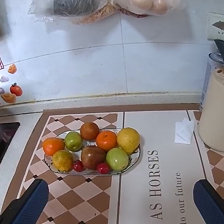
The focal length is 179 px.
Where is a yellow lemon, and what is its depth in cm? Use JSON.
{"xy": [128, 140], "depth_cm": 44.8}
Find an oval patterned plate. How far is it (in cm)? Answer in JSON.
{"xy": [136, 157], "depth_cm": 45.6}
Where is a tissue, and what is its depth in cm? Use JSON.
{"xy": [184, 130], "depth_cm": 50.8}
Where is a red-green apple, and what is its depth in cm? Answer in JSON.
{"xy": [93, 156], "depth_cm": 42.9}
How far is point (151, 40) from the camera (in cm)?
48.1
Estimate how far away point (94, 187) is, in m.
0.434
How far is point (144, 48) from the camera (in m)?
0.502
